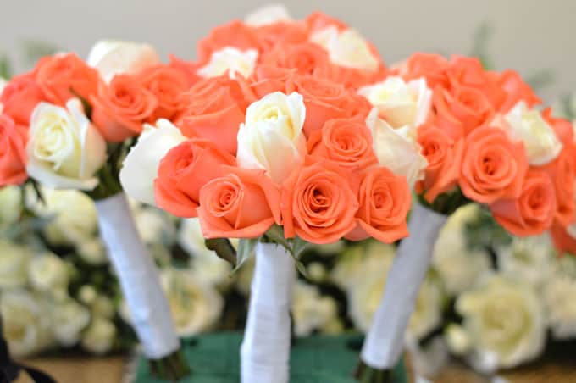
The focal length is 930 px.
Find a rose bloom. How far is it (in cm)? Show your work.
Location: (318, 203)
Opposite edges: (312, 242), (324, 162)
Apparent span = √((324 - 312)² + (242 - 162)²) = 81 px
True span ≈ 4.8 cm
Depth = focal length × true span / apparent span = 930 × 4.8 / 81 = 55.1 cm
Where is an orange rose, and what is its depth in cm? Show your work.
Location: (239, 204)
Opposite edges: (198, 216), (279, 193)
Apparent span = √((279 - 198)² + (216 - 193)²) = 84 px
True span ≈ 5.0 cm
Depth = focal length × true span / apparent span = 930 × 5.0 / 84 = 55.4 cm
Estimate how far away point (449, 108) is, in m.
0.655
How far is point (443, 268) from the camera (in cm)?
94.8
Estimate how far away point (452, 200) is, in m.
0.669
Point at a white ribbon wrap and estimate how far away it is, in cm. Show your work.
Location: (402, 290)
Opposite edges: (375, 368), (429, 210)
Apparent span = √((429 - 375)² + (368 - 210)²) = 167 px
True span ≈ 12.7 cm
Depth = focal length × true span / apparent span = 930 × 12.7 / 167 = 70.7 cm
